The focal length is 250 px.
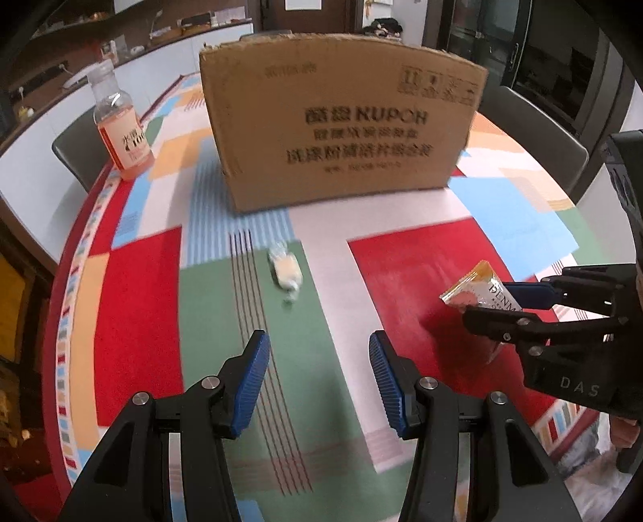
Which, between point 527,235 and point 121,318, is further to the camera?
point 527,235

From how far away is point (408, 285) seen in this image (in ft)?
0.606

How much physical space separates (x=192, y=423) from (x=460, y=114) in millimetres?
267

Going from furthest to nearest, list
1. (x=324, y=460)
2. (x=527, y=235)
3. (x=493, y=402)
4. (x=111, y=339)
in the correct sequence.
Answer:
(x=527, y=235) > (x=111, y=339) > (x=324, y=460) > (x=493, y=402)

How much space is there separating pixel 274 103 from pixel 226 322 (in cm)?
15.6

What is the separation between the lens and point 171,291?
0.177 metres

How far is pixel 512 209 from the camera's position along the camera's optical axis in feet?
0.814

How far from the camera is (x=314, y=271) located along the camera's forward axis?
190 millimetres

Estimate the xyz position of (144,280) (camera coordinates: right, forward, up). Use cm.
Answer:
(-15.9, 18.1, -1.5)

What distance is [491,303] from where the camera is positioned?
13.3 cm

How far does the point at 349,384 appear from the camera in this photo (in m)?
0.143

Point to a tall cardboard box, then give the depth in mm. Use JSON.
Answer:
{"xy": [342, 132], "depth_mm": 171}

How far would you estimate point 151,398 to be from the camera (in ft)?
0.194

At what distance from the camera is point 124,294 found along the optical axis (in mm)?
171

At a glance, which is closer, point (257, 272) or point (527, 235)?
point (257, 272)

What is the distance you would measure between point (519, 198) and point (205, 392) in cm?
40.2

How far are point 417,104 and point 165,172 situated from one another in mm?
310

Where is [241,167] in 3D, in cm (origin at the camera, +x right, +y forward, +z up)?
(-6.2, 17.5, 7.3)

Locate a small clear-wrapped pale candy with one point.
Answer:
(284, 273)
